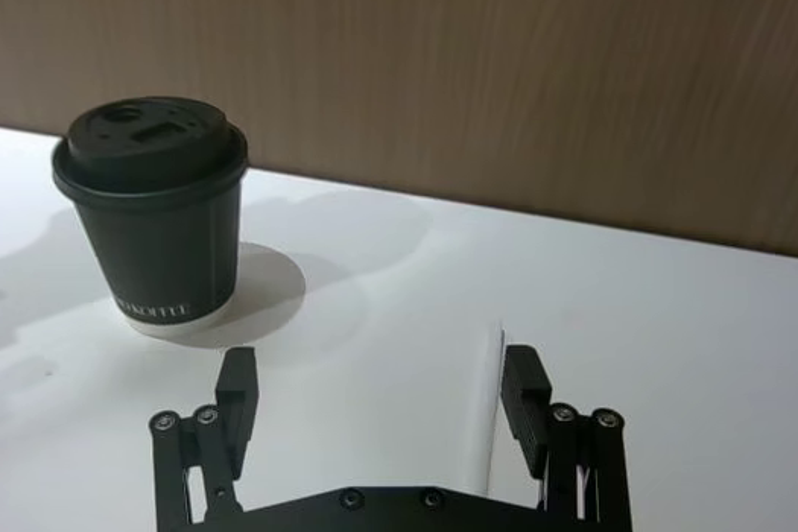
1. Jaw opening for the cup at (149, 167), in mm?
72 mm
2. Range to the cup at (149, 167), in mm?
250 mm
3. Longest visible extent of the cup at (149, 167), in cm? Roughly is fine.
12 cm
